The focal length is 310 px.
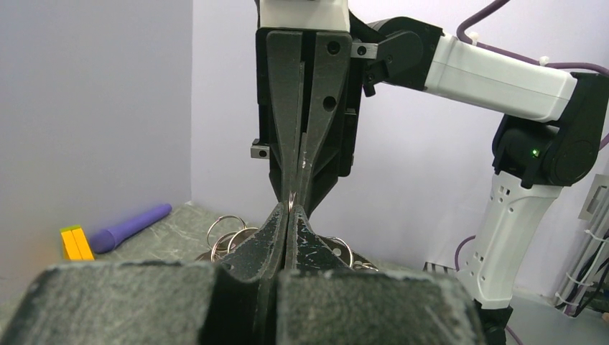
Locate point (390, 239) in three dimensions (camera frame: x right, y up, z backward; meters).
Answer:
(0.226, -0.170, -0.808)

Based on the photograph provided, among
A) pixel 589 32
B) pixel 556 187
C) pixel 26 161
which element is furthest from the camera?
pixel 589 32

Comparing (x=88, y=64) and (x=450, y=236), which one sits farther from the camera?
(x=450, y=236)

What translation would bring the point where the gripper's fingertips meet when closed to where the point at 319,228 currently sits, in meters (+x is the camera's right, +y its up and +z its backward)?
(0.049, -0.131, -0.710)

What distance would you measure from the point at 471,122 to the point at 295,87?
61.5cm

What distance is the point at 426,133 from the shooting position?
707 mm

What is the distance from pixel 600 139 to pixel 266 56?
1.223 ft

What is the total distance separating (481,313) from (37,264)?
0.755 m

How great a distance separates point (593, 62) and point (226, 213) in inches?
36.15

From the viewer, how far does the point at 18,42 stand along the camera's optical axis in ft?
1.529

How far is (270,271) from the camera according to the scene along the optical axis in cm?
7.4

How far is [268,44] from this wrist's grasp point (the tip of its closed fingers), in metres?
0.104

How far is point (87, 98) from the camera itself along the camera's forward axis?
585 millimetres

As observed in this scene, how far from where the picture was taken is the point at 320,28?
0.187 m

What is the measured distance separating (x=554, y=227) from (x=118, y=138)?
0.984m

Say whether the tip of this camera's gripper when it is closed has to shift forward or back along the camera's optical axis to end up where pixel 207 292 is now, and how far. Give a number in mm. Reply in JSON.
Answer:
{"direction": "back", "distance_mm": 115}

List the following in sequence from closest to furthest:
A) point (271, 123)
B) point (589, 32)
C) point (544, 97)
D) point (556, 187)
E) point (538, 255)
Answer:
point (271, 123) < point (544, 97) < point (556, 187) < point (589, 32) < point (538, 255)

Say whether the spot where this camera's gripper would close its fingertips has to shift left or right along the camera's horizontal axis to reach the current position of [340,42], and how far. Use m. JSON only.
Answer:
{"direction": "right", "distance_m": 0.028}

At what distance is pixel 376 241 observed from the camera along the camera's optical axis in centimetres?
82.0

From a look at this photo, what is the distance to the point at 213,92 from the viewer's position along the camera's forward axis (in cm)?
84.4

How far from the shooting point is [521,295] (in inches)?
28.09

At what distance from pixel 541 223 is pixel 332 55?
0.746 metres

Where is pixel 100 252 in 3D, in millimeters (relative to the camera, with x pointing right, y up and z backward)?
(-439, -169, -662)

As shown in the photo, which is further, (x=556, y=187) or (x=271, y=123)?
(x=556, y=187)

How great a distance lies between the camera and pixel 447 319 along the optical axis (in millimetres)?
30

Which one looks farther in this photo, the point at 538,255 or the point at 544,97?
the point at 538,255

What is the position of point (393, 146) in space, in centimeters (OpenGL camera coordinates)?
(21.3, 6.5, -73.9)
